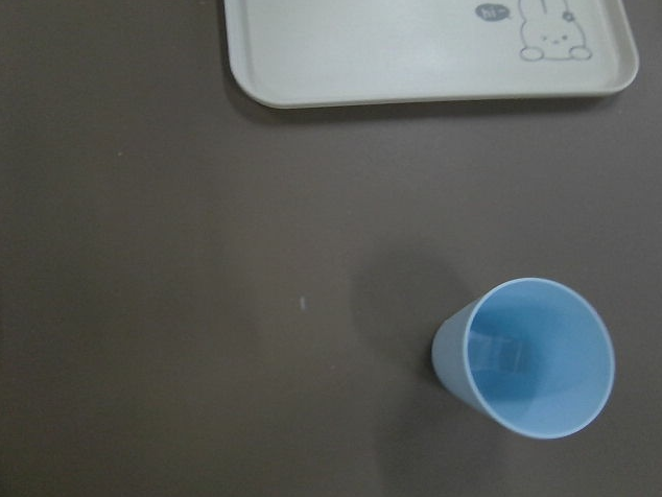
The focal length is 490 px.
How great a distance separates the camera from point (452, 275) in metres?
0.324

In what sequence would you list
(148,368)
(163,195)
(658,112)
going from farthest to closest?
(658,112), (163,195), (148,368)

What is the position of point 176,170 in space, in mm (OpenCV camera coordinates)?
(-100, -51, 317)

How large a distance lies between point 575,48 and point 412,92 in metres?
0.141

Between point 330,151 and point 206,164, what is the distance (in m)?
0.084

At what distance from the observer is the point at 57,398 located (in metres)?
0.279

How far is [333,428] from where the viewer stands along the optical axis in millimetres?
293

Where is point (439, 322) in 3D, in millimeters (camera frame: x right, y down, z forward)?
(70, 48, 316)

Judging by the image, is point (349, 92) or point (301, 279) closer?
point (301, 279)

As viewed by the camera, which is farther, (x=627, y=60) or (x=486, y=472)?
(x=627, y=60)

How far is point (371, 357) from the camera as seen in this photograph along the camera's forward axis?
0.305 metres

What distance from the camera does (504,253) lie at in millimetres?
332

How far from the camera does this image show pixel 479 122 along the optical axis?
353mm

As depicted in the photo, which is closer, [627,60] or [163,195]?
[163,195]

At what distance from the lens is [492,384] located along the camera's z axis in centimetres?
30.5

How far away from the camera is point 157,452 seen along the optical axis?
27.9 cm

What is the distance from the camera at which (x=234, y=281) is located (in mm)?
306

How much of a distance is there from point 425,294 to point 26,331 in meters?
0.244

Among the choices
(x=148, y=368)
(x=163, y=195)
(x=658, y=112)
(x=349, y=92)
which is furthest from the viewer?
(x=658, y=112)

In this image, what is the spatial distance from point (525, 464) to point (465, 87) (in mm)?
259

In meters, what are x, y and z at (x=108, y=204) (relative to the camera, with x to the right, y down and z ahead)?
(-0.141, -0.028, 0.307)

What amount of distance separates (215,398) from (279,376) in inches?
1.56

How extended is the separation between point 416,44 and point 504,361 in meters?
0.233
